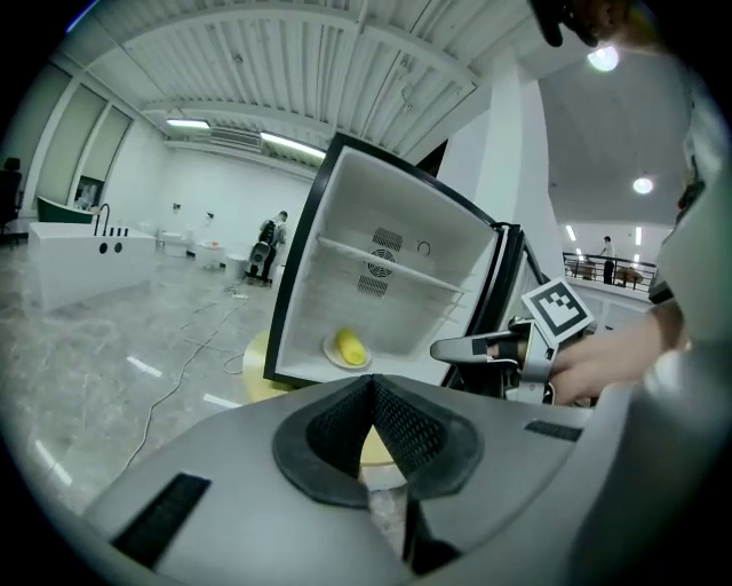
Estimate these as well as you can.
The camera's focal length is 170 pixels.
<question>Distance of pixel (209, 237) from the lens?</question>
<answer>Pixel (209, 237) sits about 2.694 metres away.</answer>
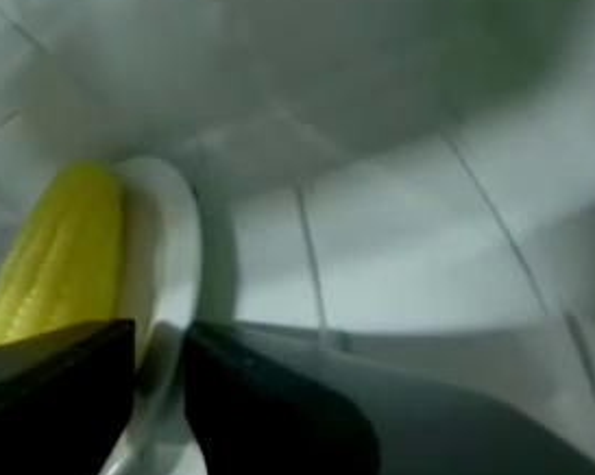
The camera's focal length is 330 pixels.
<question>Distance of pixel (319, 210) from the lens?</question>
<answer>Pixel (319, 210) sits about 0.146 metres away.</answer>
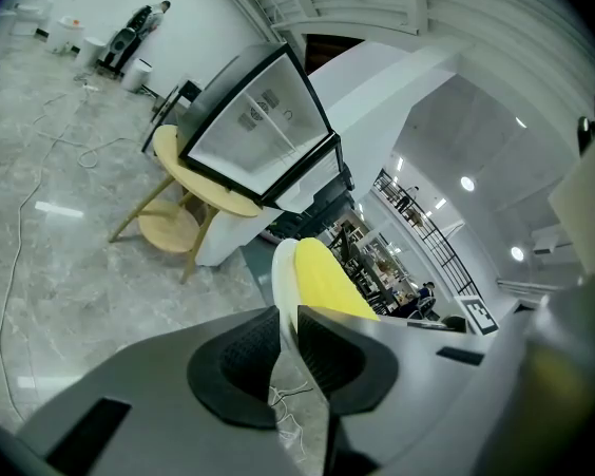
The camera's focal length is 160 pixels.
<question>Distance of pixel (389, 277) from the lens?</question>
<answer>Pixel (389, 277) sits about 2.097 metres away.</answer>
